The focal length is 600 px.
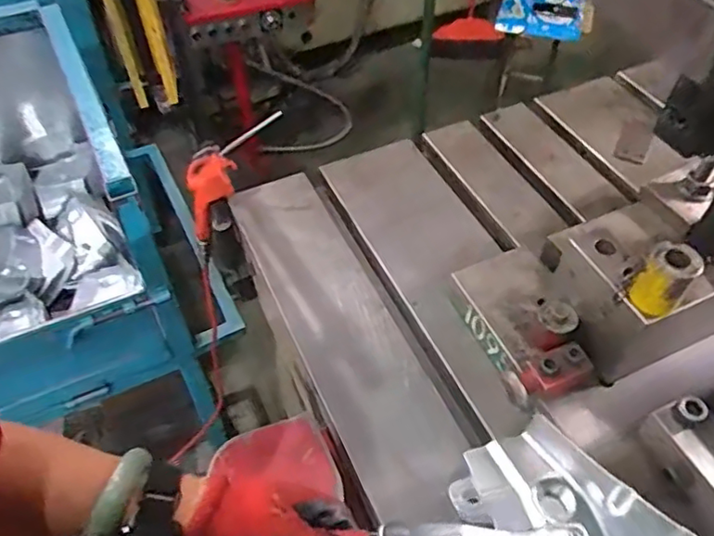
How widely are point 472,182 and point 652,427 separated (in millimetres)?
411

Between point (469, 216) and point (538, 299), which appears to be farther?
point (469, 216)

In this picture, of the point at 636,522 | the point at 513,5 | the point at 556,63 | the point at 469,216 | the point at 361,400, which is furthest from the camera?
the point at 556,63

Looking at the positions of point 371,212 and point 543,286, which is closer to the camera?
point 543,286

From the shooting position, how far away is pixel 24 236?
3.517 feet

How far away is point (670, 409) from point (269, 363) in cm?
123.1

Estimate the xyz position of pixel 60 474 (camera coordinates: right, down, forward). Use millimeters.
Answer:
(-187, 130, 380)

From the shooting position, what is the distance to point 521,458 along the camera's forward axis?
547 millimetres

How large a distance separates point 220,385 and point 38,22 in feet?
3.240

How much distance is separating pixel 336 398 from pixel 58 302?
61.1cm

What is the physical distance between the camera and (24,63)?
3.496ft

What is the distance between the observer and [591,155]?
83.0 cm

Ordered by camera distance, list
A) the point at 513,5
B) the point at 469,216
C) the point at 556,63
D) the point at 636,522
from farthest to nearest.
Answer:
the point at 556,63, the point at 513,5, the point at 469,216, the point at 636,522

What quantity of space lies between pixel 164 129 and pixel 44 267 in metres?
1.000

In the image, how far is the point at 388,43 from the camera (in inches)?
85.03

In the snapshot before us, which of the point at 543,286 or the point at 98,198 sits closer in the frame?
the point at 543,286

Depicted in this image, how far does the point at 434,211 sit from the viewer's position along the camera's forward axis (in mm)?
761

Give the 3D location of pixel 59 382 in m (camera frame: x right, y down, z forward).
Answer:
(-0.453, 0.174, 0.917)

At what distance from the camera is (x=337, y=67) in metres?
2.212

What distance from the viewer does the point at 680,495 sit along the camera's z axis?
51.7cm

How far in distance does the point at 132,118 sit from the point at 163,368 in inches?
46.33

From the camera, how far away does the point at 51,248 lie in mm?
1066

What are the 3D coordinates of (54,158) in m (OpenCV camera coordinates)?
(-0.601, -0.218, 1.184)
